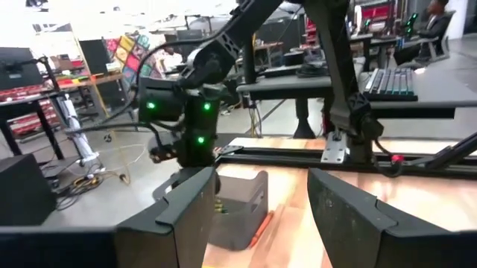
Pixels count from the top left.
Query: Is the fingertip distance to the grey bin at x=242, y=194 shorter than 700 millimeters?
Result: yes
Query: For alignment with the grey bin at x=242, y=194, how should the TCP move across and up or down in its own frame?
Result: left 7 millimeters, down 234 millimeters
